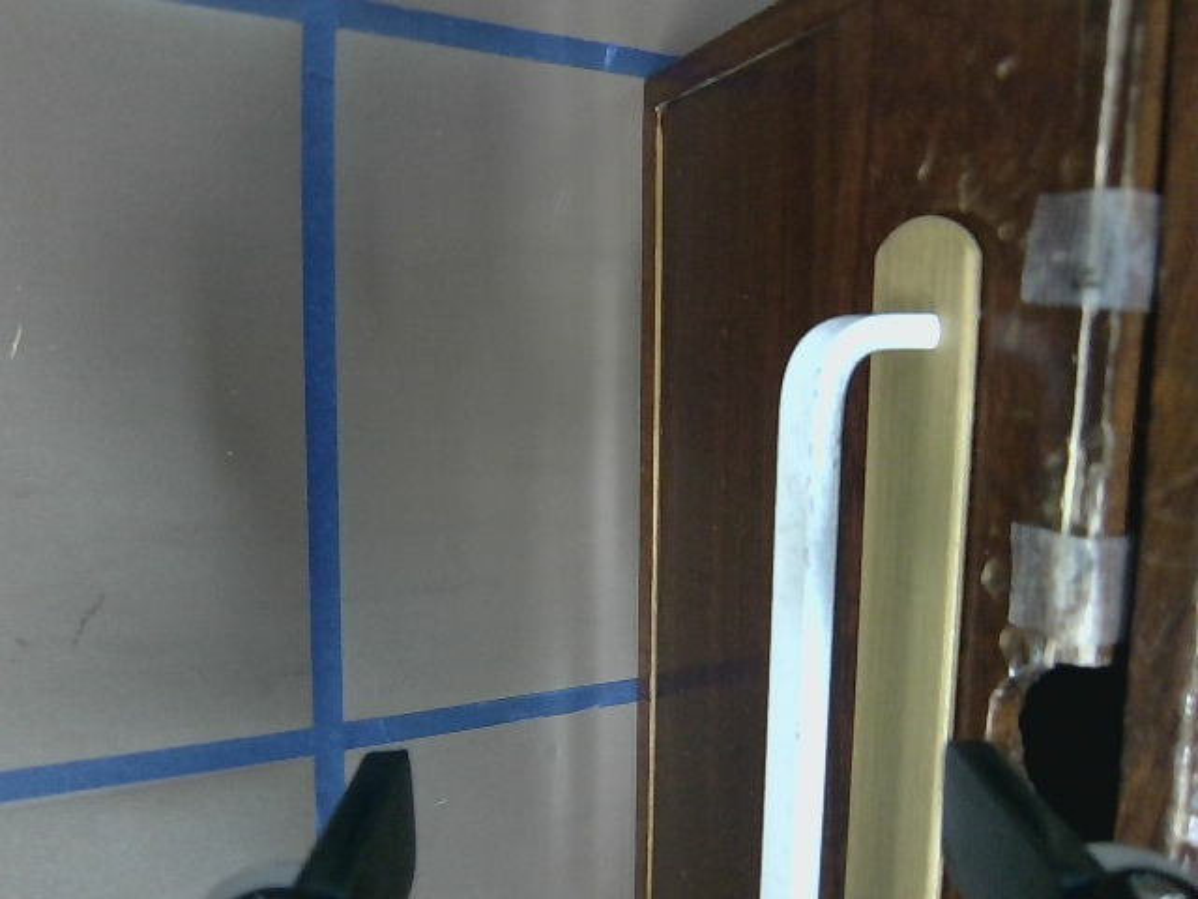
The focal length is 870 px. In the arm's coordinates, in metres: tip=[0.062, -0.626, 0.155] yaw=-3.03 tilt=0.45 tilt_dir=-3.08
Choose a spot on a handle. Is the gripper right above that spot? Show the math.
Handle: pixel (826, 356)
Where the gripper would land: (441, 562)
Offset right in the image ≈ 0.042 m
Offset up in the image ≈ 0.074 m
Image right, in the arm's axes = (cos(yaw), sin(yaw)) = (cos(-3.03), sin(-3.03)) = (-0.994, -0.111)
Image up, in the arm's axes = (-sin(yaw), cos(yaw)) = (0.111, -0.994)
Move = offset right × image right + offset up × image up = 0.042 × (-0.994, -0.111) + 0.074 × (0.111, -0.994) = (-0.034, -0.078) m
New position = tip + move = (0.062, -0.626) + (-0.034, -0.078) = (0.028, -0.704) m
Length of the move = √((-0.034)² + (-0.078)²) = 0.085 m
Lined up (within 0.02 m)? 0.085 ≥ 0.02, so no
